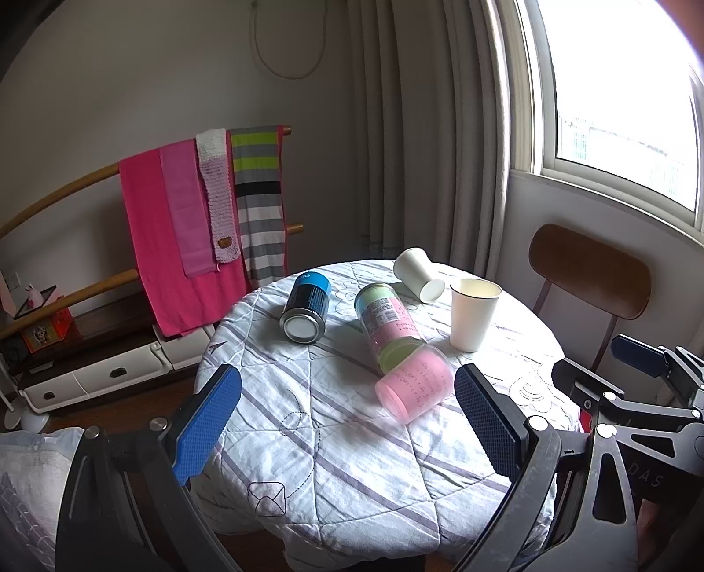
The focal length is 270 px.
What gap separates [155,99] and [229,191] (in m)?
0.73

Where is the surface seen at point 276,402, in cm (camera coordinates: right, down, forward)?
(-8.0, 13.0, 28.8)

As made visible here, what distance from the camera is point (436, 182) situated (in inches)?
40.90

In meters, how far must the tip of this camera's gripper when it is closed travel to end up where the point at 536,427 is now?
0.09

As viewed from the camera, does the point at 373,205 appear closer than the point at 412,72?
No

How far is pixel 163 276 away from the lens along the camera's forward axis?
94.5 centimetres

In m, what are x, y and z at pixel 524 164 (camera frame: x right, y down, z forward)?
(0.625, -0.437, 0.721)

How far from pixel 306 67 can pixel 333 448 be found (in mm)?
1695

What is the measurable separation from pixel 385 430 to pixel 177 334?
116.1 cm

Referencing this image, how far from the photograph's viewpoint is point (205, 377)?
1.052 feet

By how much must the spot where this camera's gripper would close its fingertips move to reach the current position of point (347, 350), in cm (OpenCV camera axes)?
(0.3, 4.8, 23.5)

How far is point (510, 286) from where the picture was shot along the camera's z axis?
89.5cm

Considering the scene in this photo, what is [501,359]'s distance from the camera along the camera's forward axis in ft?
1.05

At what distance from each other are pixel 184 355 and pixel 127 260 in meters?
0.60

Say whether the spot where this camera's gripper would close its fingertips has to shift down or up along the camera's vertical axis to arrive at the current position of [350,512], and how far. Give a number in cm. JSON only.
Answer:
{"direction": "down", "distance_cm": 15.5}

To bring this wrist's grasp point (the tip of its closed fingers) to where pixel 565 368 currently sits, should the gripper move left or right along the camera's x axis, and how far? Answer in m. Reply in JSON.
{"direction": "right", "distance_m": 0.126}

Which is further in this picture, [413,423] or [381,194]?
[381,194]

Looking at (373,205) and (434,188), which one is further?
(373,205)

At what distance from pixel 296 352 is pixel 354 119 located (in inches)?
60.02

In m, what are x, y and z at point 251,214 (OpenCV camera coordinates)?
(-0.395, -0.316, 1.062)

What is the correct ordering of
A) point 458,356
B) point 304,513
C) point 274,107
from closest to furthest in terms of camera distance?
point 304,513 < point 458,356 < point 274,107

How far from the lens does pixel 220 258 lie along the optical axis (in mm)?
1035

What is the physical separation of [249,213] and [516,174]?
104.9 centimetres

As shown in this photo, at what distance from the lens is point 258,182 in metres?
1.04

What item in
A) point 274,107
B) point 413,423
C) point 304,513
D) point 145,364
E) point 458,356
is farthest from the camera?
point 274,107

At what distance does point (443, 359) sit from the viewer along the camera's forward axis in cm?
25.6

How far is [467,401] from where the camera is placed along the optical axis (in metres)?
0.09
